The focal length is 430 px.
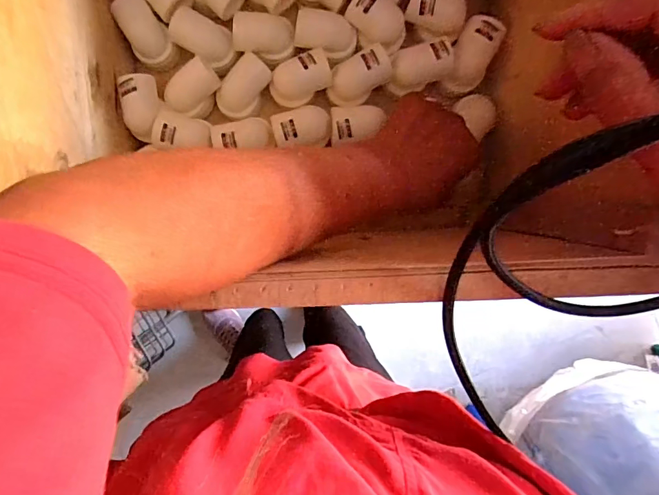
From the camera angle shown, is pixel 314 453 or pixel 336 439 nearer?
pixel 314 453

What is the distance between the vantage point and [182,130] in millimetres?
376

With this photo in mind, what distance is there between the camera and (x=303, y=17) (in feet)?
1.244

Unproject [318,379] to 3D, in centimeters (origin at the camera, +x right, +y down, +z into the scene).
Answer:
(-1.0, 10.5, 34.5)

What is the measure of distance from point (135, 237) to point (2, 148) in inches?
6.33

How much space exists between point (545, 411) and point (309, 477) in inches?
34.88

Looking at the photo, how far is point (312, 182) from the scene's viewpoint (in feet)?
0.738

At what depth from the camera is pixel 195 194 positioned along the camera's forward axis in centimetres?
16.3

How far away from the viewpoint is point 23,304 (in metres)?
0.108

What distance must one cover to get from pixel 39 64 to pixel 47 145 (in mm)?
54

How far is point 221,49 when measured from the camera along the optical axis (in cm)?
38.9

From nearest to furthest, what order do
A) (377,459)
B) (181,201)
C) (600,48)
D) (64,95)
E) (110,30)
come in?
(181,201) → (600,48) → (377,459) → (64,95) → (110,30)

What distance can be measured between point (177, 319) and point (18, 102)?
855mm

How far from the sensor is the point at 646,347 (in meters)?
1.099

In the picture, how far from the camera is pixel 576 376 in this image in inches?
36.12

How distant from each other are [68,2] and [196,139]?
0.447 ft

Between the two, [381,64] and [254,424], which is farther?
[381,64]

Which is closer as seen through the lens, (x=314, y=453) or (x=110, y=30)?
(x=314, y=453)

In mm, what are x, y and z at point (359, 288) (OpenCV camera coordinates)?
(15, 21, 219)

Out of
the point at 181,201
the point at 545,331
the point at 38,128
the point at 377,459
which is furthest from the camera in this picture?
the point at 545,331

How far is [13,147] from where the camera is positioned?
0.242 metres

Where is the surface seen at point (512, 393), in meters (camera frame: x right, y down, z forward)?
(0.477, 0.384, 1.183)

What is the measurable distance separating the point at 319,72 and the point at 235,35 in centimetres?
8.3
